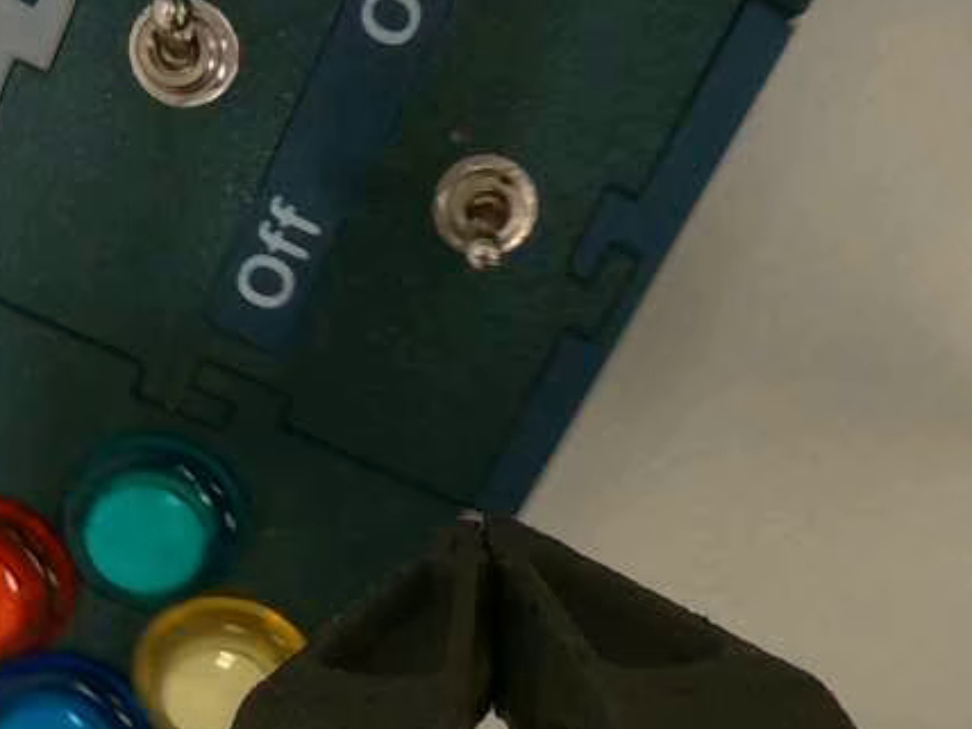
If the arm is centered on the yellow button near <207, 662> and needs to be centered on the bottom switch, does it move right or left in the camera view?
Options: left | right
right
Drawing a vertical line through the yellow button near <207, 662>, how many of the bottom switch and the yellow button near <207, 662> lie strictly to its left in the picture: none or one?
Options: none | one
none
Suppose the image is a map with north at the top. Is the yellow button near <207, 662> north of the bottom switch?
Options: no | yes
no
